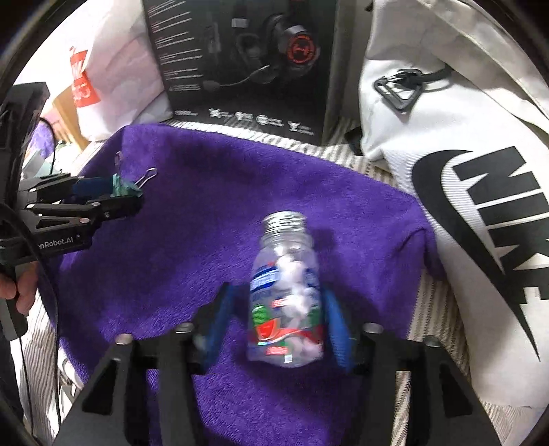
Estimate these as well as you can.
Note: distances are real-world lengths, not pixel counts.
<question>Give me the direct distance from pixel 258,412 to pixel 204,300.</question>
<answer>About 7.8 cm apart.</answer>
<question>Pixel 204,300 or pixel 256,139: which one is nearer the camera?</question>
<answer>Pixel 204,300, it seems.</answer>
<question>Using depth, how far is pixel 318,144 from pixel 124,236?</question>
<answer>Straight line: 20.2 cm.</answer>
